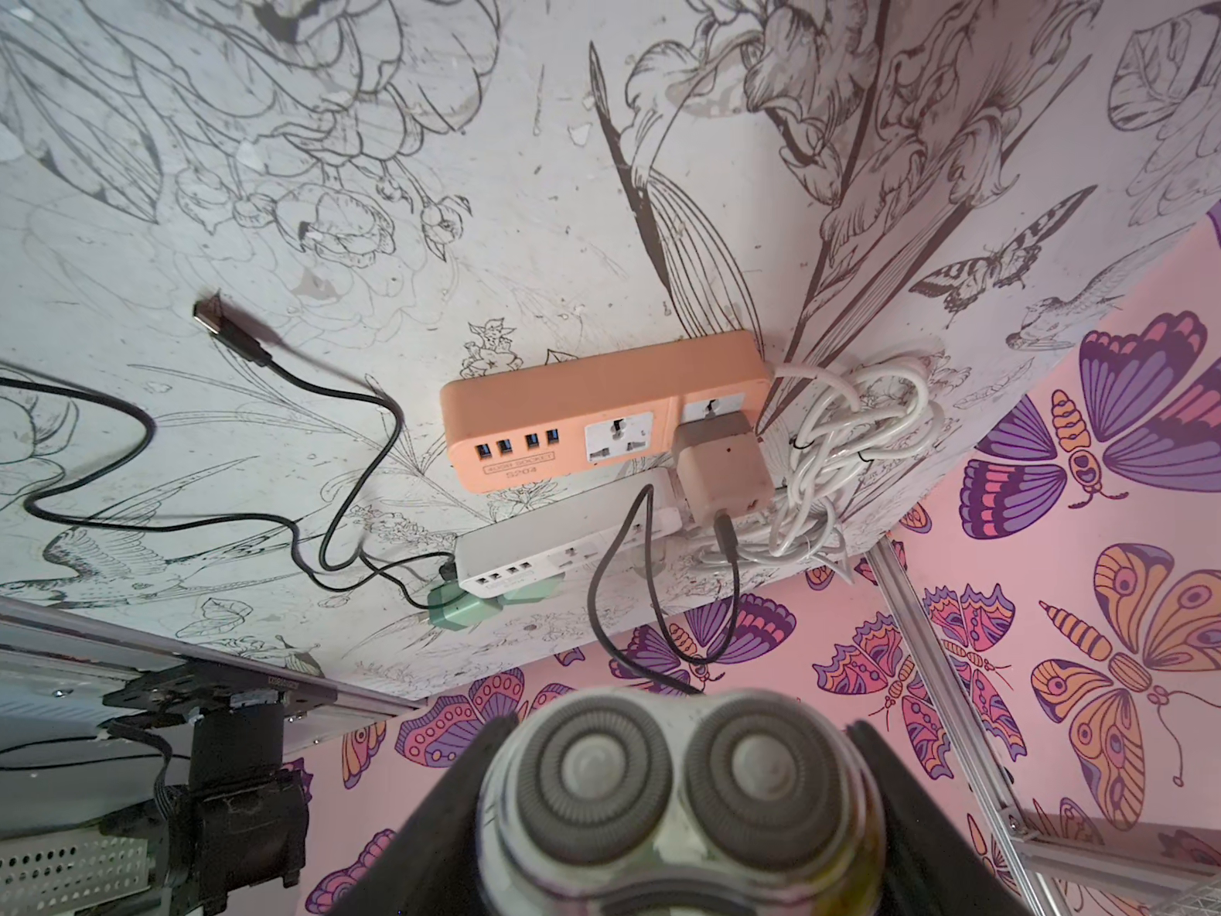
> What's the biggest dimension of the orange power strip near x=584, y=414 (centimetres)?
15.4
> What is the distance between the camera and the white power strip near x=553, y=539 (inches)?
14.0
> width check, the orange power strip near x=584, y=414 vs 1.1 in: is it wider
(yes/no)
yes
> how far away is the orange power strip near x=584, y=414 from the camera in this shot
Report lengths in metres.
0.240
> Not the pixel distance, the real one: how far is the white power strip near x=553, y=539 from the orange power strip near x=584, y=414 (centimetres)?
14.3
